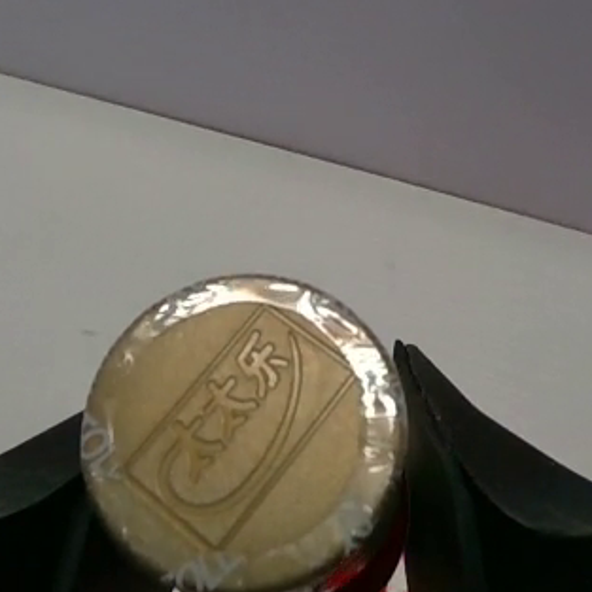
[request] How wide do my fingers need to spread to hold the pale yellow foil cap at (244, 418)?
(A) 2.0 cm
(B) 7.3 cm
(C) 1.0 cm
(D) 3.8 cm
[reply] D
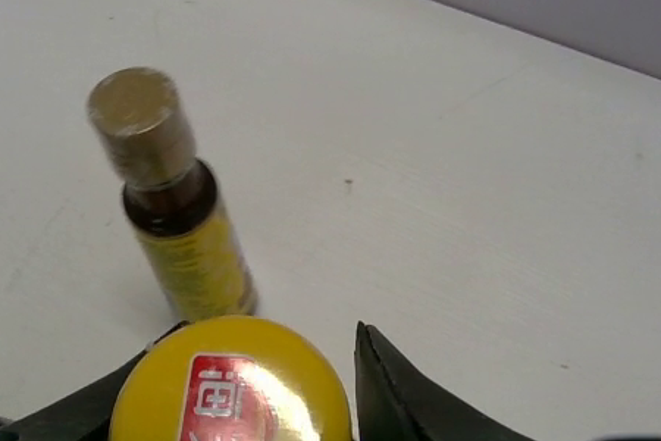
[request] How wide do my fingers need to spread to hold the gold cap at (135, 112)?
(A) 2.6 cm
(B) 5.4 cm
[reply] A
